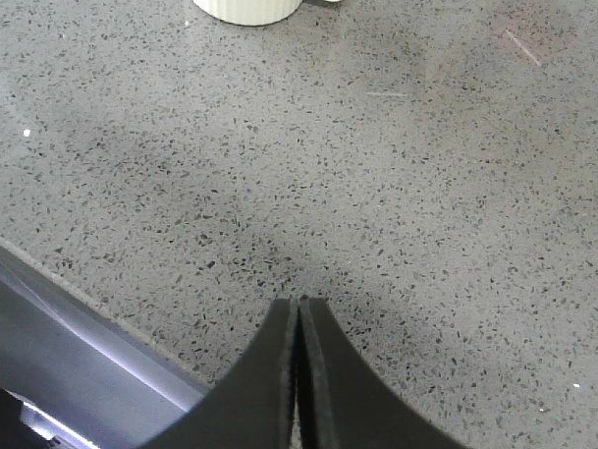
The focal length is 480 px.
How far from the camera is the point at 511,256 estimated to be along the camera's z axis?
0.251 meters

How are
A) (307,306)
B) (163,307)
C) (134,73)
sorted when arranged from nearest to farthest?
1. (307,306)
2. (163,307)
3. (134,73)

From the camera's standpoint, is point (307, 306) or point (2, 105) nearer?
point (307, 306)

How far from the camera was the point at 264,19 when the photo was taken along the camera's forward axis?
0.290m

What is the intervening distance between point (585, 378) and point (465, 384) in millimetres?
59

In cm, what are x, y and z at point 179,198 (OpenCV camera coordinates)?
(-5.9, -1.3, 23.7)

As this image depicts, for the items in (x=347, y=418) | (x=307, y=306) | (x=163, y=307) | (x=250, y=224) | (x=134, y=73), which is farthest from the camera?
(x=134, y=73)

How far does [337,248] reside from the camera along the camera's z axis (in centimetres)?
23.7

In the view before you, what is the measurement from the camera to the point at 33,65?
25.7 centimetres

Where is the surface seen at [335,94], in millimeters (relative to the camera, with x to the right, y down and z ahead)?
(21, -76, 281)

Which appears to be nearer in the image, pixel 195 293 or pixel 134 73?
pixel 195 293

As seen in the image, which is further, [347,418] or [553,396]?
[553,396]

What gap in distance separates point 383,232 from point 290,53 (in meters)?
0.125

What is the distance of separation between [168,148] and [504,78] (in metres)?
0.213

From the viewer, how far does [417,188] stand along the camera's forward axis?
0.261 metres

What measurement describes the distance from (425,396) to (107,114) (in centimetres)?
20.6

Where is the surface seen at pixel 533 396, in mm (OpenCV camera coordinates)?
(104, 76, 219)

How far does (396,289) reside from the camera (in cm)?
23.2

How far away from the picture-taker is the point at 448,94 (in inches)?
11.61

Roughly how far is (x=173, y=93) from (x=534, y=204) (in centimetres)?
20.7

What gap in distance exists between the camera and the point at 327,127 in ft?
0.886

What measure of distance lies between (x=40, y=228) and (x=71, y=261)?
2.2 cm

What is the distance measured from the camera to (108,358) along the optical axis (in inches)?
8.15
